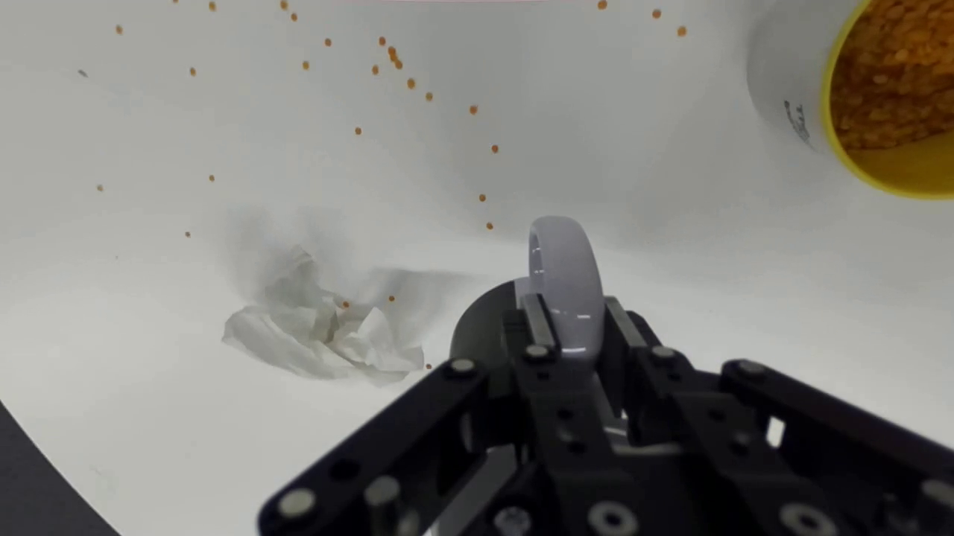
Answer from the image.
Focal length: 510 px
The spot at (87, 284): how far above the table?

Its height is 0mm.

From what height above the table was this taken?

It's 291mm up.

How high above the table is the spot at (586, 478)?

Its height is 232mm.

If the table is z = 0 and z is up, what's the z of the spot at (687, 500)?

Its height is 225mm.

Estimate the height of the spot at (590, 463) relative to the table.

Its height is 228mm.

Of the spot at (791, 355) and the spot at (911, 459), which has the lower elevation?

It's the spot at (791, 355).

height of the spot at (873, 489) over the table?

Its height is 209mm.

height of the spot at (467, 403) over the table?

Its height is 208mm.

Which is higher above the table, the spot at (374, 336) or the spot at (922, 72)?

The spot at (922, 72) is higher.

